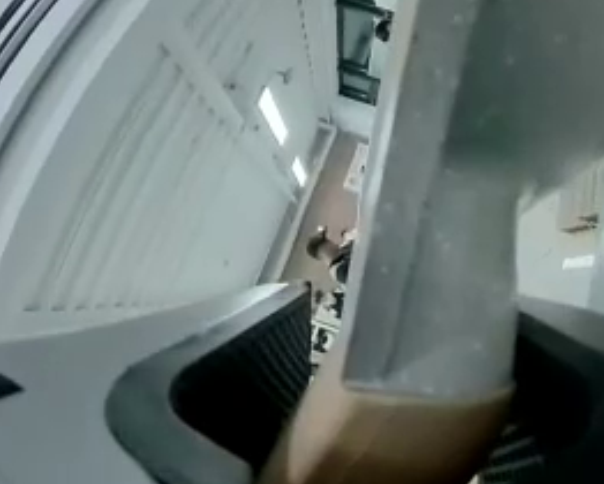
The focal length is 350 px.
measured depth of pixel (118, 298): 2.87 m.
pixel (268, 121) distance from lens: 3.28 m.
pixel (229, 17) z distance from camera: 2.44 m.
pixel (148, 275) observed depth: 3.16 m.
pixel (169, 171) range from camera: 2.78 m.
pixel (100, 157) depth (from camera): 2.03 m.
distance from camera to pixel (270, 167): 4.49 m.
